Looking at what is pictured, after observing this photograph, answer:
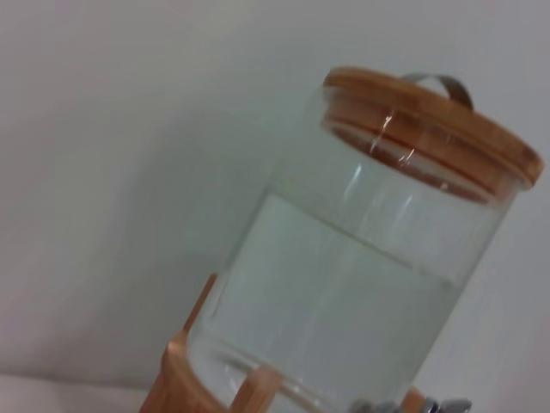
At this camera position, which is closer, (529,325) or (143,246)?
(143,246)

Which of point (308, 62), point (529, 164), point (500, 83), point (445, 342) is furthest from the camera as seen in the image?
point (445, 342)

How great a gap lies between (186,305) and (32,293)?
0.13 m

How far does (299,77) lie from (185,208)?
15.1 cm

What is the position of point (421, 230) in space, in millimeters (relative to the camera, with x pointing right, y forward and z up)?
(84, 292, -12)

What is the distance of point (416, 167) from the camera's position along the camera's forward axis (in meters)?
0.29

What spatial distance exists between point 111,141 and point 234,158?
0.344ft

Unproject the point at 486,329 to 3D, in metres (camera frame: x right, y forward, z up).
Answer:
(0.307, 0.747, -0.171)

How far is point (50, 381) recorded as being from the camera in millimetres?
428

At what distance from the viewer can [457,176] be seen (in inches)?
11.23

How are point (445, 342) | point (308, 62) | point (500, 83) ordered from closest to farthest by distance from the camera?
point (308, 62) < point (500, 83) < point (445, 342)

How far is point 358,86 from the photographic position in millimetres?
293

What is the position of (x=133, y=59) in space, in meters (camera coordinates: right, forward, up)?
(-0.099, 0.385, 0.109)

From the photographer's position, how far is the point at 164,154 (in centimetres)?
42.0

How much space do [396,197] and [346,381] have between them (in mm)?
112

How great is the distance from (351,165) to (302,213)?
0.129 feet

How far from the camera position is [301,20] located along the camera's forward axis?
0.44m

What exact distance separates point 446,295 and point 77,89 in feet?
0.93

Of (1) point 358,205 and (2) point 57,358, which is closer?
(1) point 358,205

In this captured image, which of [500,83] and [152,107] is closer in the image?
[152,107]

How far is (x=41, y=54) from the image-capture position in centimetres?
35.7

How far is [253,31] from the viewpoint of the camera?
421 millimetres

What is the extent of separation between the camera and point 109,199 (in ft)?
1.35
